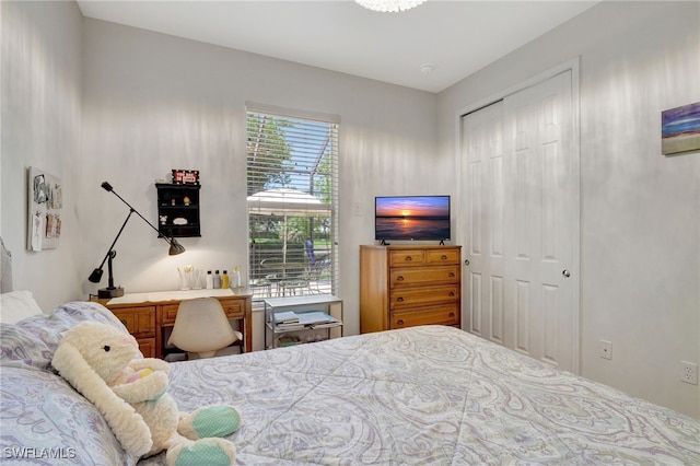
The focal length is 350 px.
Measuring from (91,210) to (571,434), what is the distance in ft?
10.5

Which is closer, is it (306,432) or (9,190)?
(306,432)

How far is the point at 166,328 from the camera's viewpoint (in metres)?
2.79

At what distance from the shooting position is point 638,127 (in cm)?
228

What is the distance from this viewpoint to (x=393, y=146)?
3846 millimetres

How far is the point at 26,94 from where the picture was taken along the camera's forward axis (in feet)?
5.53

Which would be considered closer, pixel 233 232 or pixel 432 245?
pixel 233 232

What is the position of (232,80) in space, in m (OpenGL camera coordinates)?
(-1.06, 1.37, -3.12)

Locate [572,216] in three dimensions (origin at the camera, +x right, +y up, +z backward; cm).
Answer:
(170, 13, -265)

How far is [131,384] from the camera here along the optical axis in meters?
0.86

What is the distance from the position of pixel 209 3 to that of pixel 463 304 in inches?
139

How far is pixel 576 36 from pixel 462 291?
7.95ft

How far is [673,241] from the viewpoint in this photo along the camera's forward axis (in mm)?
2100

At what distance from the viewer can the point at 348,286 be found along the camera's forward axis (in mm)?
3586

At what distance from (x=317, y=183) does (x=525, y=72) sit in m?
2.12

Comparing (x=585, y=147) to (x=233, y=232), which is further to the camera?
(x=233, y=232)

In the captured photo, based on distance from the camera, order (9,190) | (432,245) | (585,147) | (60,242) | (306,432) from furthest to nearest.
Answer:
(432,245), (585,147), (60,242), (9,190), (306,432)

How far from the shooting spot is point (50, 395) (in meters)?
0.70

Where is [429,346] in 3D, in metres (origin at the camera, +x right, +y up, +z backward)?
(0.40, -0.57, -1.76)

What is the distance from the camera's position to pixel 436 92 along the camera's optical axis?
13.3 ft

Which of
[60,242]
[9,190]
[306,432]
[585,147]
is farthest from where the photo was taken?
[585,147]

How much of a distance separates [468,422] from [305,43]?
3044mm

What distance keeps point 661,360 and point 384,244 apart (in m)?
2.25
